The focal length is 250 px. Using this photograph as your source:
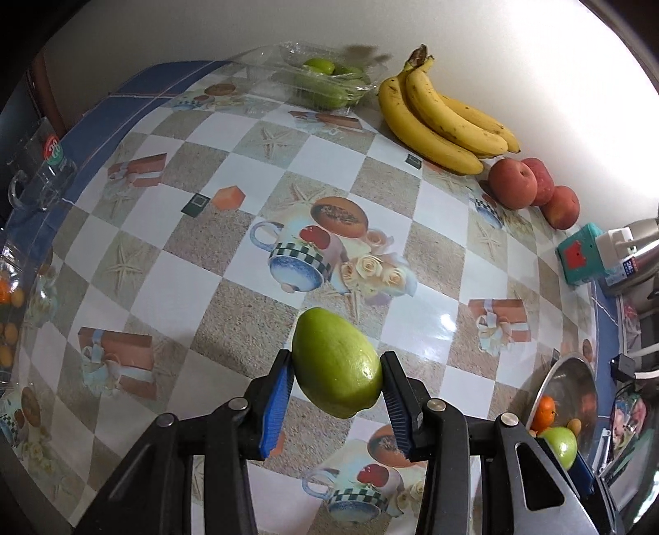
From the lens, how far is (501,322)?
0.720 feet

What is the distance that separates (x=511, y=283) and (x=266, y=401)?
28.1 centimetres

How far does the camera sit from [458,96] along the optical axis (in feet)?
0.896

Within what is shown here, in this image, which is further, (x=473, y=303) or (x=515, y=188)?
(x=515, y=188)

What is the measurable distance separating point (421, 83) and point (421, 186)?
0.466ft

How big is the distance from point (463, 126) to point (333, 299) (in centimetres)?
25.7

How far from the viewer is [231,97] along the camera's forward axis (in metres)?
0.254

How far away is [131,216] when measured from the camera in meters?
0.181

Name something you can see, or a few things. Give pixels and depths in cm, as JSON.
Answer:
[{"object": "worktop", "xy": [198, 264], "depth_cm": 18.3}, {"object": "green mango", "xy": [336, 364], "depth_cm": 9.6}]

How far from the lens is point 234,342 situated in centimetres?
17.1

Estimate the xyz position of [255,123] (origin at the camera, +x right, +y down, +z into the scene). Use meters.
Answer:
(-0.090, -0.193, 0.238)

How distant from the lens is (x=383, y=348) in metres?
0.190

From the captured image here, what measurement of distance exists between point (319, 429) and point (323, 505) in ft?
0.222

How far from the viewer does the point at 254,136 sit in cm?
23.1

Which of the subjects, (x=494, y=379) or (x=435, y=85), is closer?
(x=494, y=379)

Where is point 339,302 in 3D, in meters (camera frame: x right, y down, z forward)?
(0.005, 0.010, 0.196)

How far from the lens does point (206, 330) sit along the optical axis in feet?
0.554

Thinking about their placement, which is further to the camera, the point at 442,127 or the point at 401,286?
the point at 442,127
